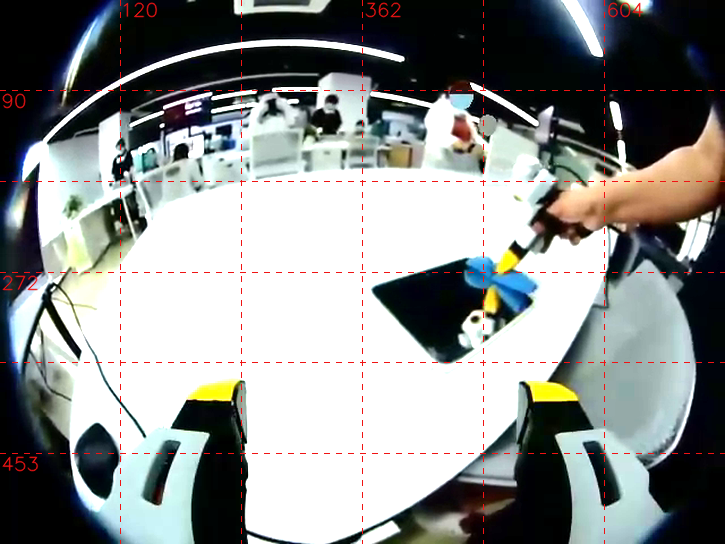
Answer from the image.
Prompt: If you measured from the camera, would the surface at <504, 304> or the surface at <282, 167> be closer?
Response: The surface at <504, 304>

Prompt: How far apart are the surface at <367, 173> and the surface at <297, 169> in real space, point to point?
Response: About 1.18 metres

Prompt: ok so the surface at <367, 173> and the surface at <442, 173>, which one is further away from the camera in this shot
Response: The surface at <442, 173>

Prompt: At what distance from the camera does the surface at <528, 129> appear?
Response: About 4.30 metres

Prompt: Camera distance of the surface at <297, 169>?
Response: About 2.00 metres

